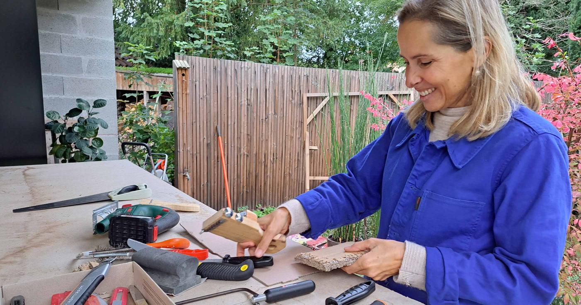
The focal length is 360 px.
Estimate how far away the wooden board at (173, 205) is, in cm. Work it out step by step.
Opposite edges: (139, 203), (200, 208)
Real span across the view ≈ 27.2 cm
Apparent span = √((200 − 139)² + (208 − 203)²) = 61 px
Distance from the camera = focal length × real span ÷ apparent span = 360 × 27.2 ÷ 61 = 160.5 cm
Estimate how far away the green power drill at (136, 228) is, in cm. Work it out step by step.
Opposite edges: (93, 231), (180, 217)
Real span across the view ≈ 29.1 cm
Apparent span = √((180 − 93)² + (231 − 217)²) = 88 px
Distance from the camera = focal length × real span ÷ apparent span = 360 × 29.1 ÷ 88 = 119.0 cm
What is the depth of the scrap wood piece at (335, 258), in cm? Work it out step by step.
Opposite edges: (294, 258), (366, 251)
Real span across the view ≈ 19.6 cm
Apparent span = √((366 − 294)² + (258 − 251)²) = 72 px
Distance from the camera = focal length × real span ÷ apparent span = 360 × 19.6 ÷ 72 = 98.0 cm
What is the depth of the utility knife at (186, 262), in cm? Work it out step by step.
Opposite edges: (133, 254), (252, 275)
Real span across the view ≈ 31.7 cm
Apparent span = √((252 − 133)² + (275 − 254)²) = 121 px
Distance from the camera = focal length × real span ÷ apparent span = 360 × 31.7 ÷ 121 = 94.3 cm
